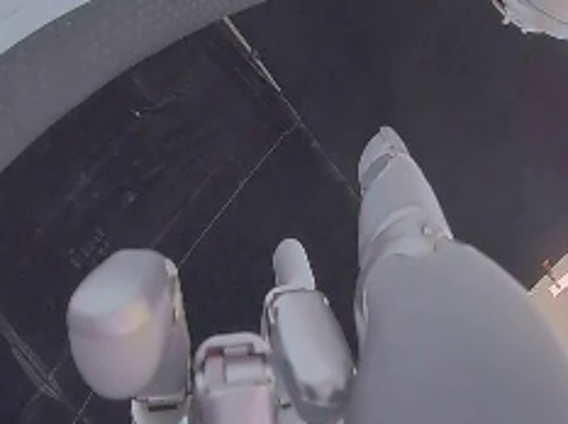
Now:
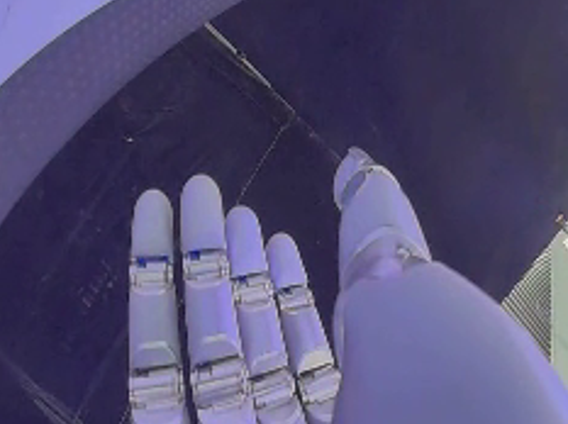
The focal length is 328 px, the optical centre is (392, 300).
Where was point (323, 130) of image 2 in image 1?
[324, 141]
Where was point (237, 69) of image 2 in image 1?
[249, 67]
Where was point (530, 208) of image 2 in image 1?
[517, 249]
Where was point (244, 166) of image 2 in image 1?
[245, 162]
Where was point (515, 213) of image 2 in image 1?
[503, 252]
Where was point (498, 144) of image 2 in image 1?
[492, 183]
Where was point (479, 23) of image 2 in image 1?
[485, 63]
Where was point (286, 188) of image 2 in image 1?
[282, 191]
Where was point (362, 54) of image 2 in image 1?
[370, 75]
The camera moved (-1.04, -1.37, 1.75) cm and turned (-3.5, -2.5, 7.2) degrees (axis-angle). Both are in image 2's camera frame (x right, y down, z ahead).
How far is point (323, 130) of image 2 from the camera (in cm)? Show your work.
Same point in image 1: (324, 141)
Lens distortion: too large to triangulate
Depth: about 95.0 cm
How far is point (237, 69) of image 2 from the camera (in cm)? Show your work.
Same point in image 1: (249, 67)
Lens distortion: too large to triangulate
Depth: about 78.4 cm
